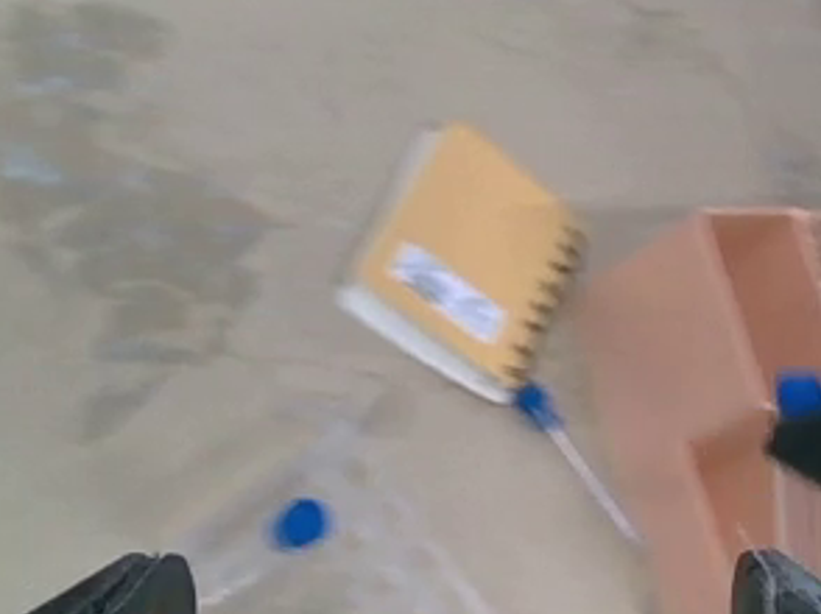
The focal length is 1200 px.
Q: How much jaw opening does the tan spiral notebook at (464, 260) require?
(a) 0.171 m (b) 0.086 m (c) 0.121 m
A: (b)
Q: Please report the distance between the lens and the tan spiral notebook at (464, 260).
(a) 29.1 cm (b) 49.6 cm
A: (b)
